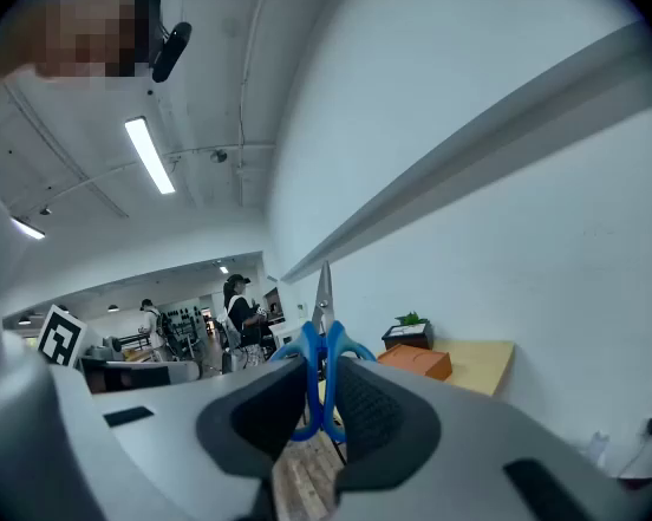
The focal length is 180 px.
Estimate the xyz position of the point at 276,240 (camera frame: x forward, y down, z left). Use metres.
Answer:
(2.967, -0.348, 0.836)

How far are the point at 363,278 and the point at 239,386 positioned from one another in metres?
1.262

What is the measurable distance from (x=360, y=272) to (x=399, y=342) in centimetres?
63.7

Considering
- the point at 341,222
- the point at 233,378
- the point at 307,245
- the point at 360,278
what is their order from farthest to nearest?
the point at 307,245 > the point at 360,278 > the point at 341,222 > the point at 233,378

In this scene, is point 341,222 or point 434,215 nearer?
point 434,215

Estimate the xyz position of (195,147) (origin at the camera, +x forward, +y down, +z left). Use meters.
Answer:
(1.776, -1.492, 1.666)

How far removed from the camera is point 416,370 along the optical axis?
1.599ft

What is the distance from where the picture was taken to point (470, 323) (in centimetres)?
63.0

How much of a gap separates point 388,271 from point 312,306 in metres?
1.589

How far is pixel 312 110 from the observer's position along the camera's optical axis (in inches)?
44.29

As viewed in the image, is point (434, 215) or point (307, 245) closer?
point (434, 215)

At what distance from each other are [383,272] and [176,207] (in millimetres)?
3910

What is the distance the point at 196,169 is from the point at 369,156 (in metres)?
2.732

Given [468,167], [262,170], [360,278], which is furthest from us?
[262,170]

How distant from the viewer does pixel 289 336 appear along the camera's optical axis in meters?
2.039

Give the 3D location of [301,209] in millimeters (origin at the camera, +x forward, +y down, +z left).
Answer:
(1672, -490, 231)

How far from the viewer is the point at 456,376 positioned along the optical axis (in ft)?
1.491

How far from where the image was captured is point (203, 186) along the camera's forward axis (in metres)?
2.609

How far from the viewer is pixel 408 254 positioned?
0.891m

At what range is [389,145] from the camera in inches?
26.03

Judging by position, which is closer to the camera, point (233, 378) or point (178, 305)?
point (233, 378)

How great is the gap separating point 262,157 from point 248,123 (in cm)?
67.6

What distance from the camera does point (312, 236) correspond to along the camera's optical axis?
61.37 inches
